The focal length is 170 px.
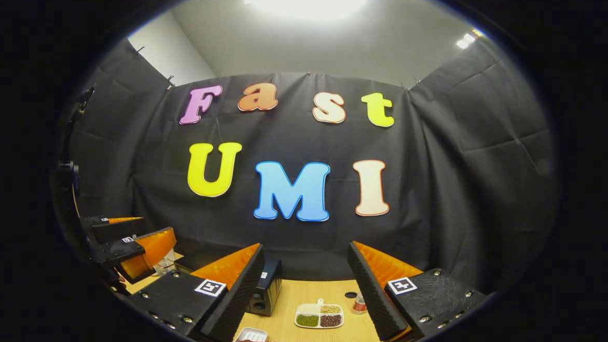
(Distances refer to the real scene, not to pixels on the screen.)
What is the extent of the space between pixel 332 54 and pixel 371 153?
158.6 cm

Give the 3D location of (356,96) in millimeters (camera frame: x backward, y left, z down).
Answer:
(-938, -338, -546)

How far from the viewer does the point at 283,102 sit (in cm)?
86.8

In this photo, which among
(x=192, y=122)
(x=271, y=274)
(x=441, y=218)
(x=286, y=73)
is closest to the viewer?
(x=271, y=274)

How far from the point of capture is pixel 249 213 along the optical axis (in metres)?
0.698

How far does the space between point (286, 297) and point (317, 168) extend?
2.134ft

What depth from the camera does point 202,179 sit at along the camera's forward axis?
28.12 inches

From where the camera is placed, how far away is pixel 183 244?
61.8 centimetres

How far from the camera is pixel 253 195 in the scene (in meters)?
0.721

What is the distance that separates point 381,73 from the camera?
162.1 cm

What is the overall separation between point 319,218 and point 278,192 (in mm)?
225

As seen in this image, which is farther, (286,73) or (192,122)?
(286,73)

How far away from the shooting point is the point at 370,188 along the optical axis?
0.735 meters

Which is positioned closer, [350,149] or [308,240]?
[308,240]

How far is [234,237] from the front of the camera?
0.659 metres

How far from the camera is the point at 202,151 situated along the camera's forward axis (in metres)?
0.754

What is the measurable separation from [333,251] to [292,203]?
1.009ft

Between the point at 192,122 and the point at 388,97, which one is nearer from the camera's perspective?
the point at 192,122

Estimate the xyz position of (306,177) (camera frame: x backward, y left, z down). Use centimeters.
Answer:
(-75.1, -1.3, 3.5)

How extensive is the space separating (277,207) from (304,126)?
47.4 centimetres

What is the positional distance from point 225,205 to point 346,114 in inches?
32.84

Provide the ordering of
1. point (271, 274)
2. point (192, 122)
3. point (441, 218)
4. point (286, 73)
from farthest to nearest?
point (286, 73) > point (192, 122) > point (441, 218) > point (271, 274)

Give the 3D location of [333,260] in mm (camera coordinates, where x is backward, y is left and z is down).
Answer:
(-630, -130, 448)
